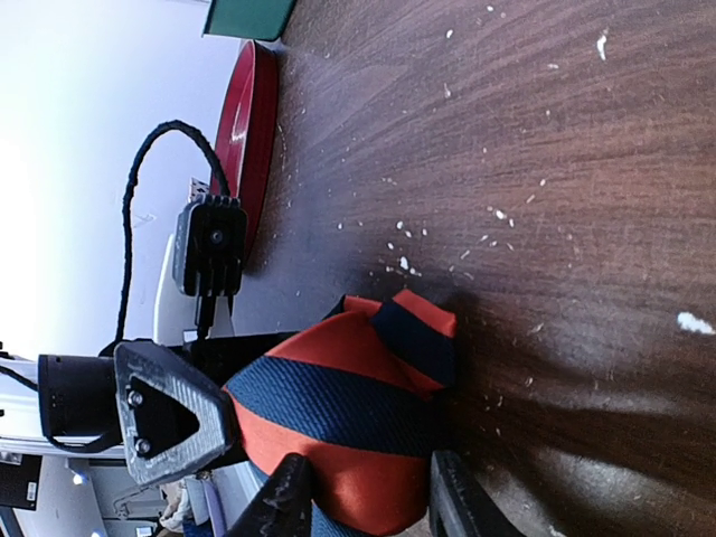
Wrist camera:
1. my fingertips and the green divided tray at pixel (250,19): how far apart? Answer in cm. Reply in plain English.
Approximately 39.2 centimeters.
